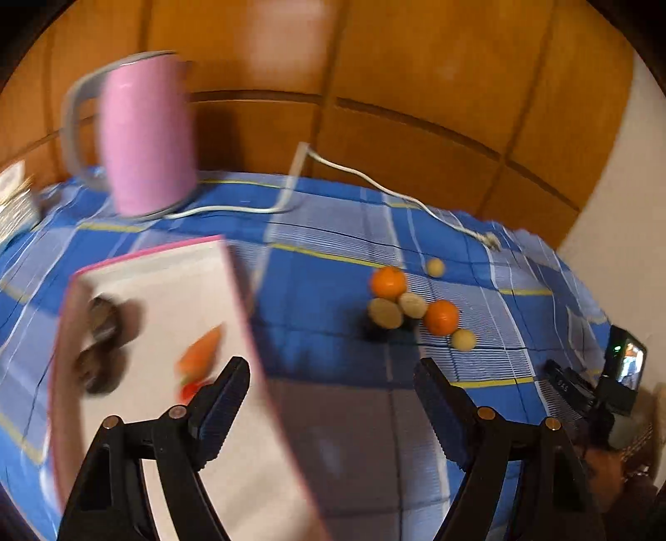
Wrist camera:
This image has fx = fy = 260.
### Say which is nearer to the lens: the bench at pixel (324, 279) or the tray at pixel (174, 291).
The tray, I think.

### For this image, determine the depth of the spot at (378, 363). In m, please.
Maybe 0.217 metres.

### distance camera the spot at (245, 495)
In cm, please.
About 11.9 centimetres.

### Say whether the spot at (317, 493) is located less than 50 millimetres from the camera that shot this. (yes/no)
No.

